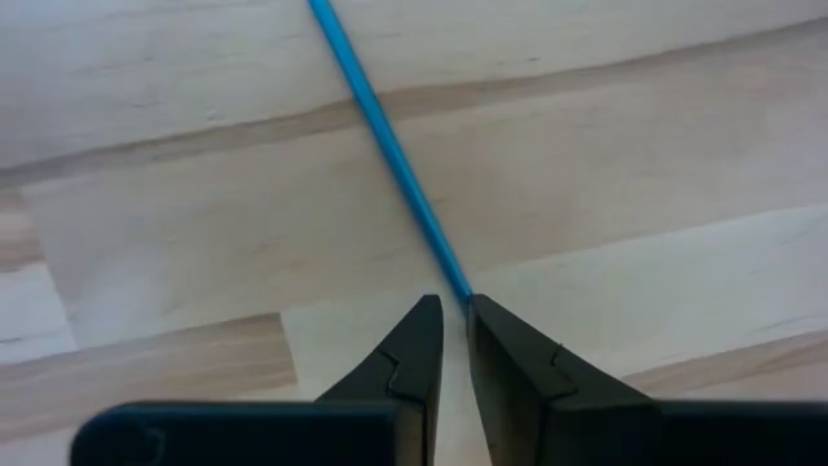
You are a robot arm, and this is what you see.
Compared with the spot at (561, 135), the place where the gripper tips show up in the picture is lower.
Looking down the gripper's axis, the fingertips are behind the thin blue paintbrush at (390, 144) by 1.2 cm.
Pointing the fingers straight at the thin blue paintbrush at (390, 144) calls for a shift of 1.7 cm left and 4.1 cm up.
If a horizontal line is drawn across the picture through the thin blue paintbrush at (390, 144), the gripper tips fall below it.
